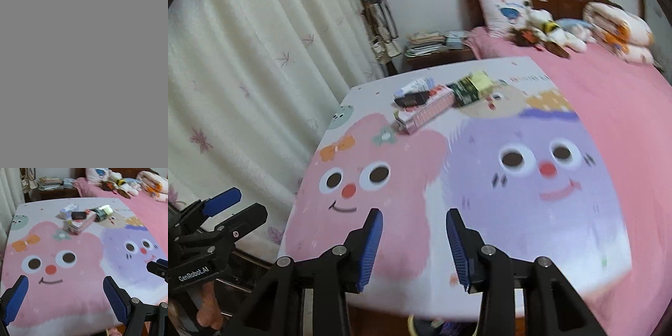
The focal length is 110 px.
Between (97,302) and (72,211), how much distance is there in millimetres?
406

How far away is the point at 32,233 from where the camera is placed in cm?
42.3

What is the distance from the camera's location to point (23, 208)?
531mm

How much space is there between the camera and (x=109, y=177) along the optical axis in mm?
1217

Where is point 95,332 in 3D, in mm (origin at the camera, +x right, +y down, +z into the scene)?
(42, 213, 245)

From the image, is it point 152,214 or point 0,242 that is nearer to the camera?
point 0,242

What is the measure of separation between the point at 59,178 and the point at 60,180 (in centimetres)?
9.9

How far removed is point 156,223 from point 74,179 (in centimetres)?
113.1

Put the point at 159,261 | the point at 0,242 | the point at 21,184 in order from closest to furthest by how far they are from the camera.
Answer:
the point at 159,261, the point at 0,242, the point at 21,184

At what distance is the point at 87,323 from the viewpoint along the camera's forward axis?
0.26 m

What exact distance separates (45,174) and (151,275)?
1586mm

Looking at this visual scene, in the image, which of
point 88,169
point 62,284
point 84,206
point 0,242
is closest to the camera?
point 62,284

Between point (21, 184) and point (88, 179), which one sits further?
point (88, 179)

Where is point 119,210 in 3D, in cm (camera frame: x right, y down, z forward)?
(21.8, -23.6, 61.0)

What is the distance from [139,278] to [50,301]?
30.2 centimetres

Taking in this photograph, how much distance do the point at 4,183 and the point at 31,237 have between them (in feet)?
1.27

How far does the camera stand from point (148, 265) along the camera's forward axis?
6.98 inches

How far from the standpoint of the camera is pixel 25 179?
0.90 meters

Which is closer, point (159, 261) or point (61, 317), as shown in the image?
point (159, 261)

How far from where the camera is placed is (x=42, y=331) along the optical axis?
22.2 centimetres

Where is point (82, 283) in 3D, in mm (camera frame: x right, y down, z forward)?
(-2, 92, 326)

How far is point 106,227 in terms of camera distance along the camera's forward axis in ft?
1.63

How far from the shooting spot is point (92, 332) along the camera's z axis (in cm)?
24.3
